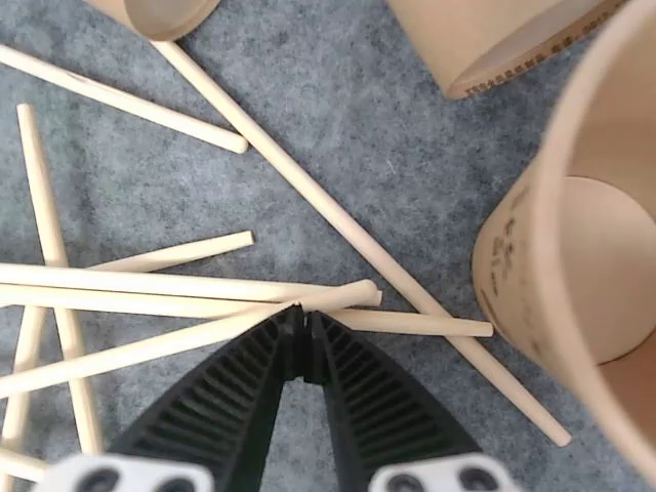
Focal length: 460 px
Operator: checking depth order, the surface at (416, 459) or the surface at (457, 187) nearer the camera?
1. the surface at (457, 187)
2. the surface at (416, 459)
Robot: 2. the surface at (416, 459)
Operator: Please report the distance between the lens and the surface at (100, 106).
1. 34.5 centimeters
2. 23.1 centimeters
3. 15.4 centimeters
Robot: 3. 15.4 centimeters
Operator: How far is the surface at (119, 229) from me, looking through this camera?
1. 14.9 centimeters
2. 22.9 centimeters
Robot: 1. 14.9 centimeters
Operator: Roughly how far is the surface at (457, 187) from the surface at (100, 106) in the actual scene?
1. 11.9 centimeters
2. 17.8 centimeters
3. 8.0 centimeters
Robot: 1. 11.9 centimeters
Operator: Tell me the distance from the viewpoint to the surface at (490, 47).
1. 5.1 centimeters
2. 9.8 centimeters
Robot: 2. 9.8 centimeters
